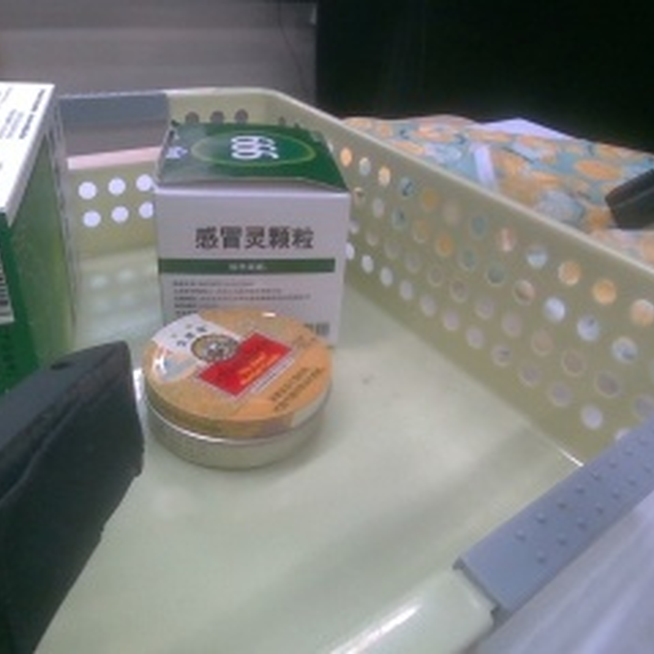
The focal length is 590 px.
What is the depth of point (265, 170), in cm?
23.6
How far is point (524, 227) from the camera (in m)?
0.23
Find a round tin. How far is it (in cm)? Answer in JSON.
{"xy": [238, 363], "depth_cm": 22.0}
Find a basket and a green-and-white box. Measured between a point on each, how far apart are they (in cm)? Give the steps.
Basket: at (516, 347), depth ≈ 24.4 cm
Green-and-white box: at (249, 203), depth ≈ 22.6 cm
Difference across the image ≈ 12.1 cm
Depth difference = 24.4 - 22.6 = 1.8 cm
Total distance = √(difference across the image² + depth difference²) = √(12.1² + 1.8²) = 12.2 cm
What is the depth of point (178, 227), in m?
0.23
